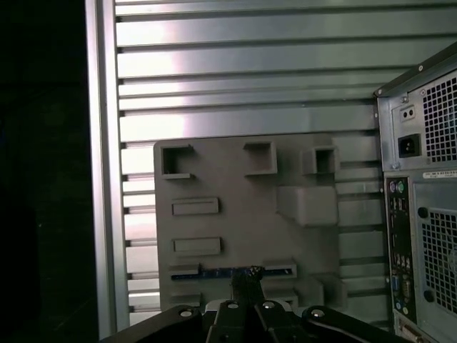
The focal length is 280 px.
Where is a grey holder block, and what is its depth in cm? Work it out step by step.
Pixel: (311, 206)
Edges: (307, 188), (307, 226)
Apparent size = 226 - 188 = 38 px
Actual size ≈ 2.7 cm
Distance from the camera = focal length · actual size / apparent size = 280 · 2.7 / 38 = 19.9 cm
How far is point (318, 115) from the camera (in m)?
0.353
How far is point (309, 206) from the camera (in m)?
0.202
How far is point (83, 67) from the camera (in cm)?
116.1
